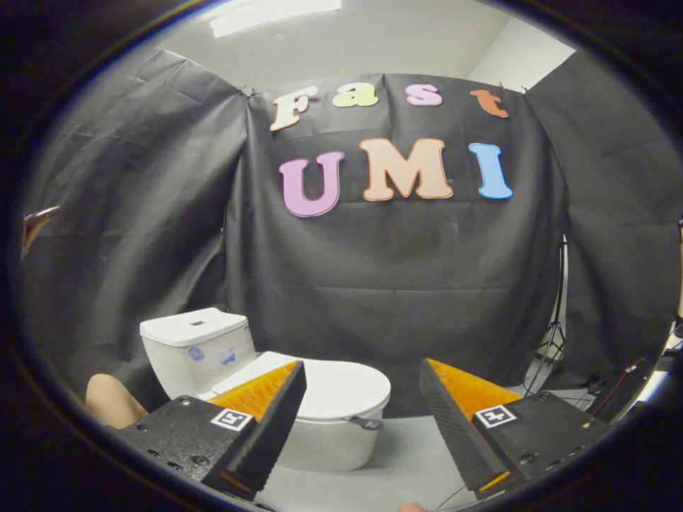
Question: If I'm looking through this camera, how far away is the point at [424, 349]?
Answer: 74.8 cm

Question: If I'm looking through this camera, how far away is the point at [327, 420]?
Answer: 33.6 cm

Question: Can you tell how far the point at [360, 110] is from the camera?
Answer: 87.1 cm

